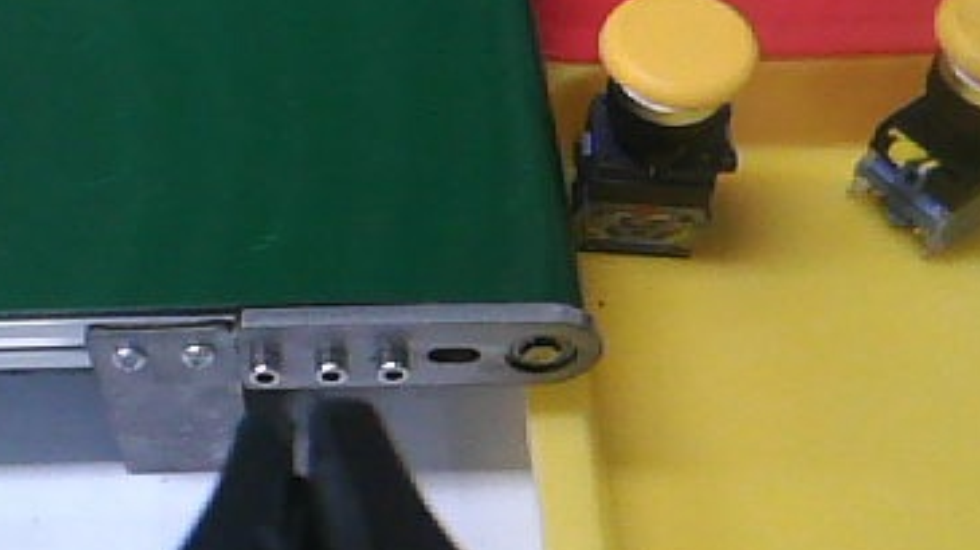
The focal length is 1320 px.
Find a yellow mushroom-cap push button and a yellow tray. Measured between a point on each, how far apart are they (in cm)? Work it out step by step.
Yellow mushroom-cap push button: pixel (675, 46), depth ~ 32.6 cm
Yellow tray: pixel (855, 470), depth ~ 33.6 cm
Difference in the image plane ~ 11.6 cm
Depth difference = 33.6 - 32.6 = 1.0 cm
Distance = sqrt(difference in the image plane**2 + depth difference**2) = sqrt(11.6**2 + 1.0**2) = 11.6 cm
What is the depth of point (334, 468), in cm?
9.9
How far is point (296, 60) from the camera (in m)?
0.338
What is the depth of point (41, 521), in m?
0.337
